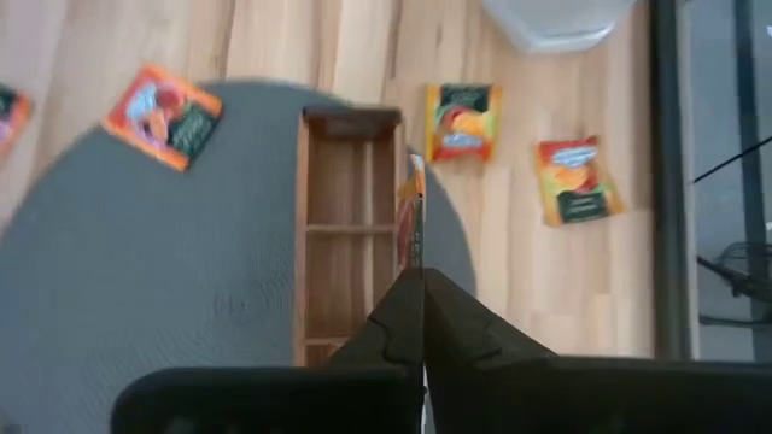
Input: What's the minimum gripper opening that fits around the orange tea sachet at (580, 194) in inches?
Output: Best guess: 2.3 in.
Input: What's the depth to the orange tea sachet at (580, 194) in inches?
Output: Roughly 13.3 in from the viewpoint.
